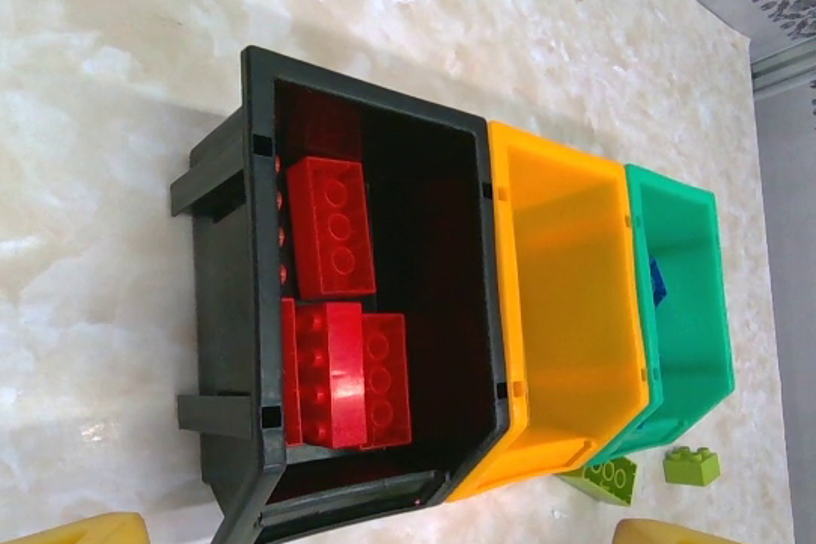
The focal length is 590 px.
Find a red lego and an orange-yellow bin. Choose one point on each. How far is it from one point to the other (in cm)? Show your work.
Red lego: pixel (327, 189), depth ≈ 27.6 cm
Orange-yellow bin: pixel (563, 226), depth ≈ 36.3 cm
Gap across the image ≈ 13.8 cm
Depth gap = 36.3 - 27.6 = 8.7 cm
Distance = √(gap across the image² + depth gap²) = √(13.8² + 8.7²) = 16.3 cm
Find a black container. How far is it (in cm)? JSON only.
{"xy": [423, 151], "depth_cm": 27.0}
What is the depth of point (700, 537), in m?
0.08
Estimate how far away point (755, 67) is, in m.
0.75
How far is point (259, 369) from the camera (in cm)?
18.9
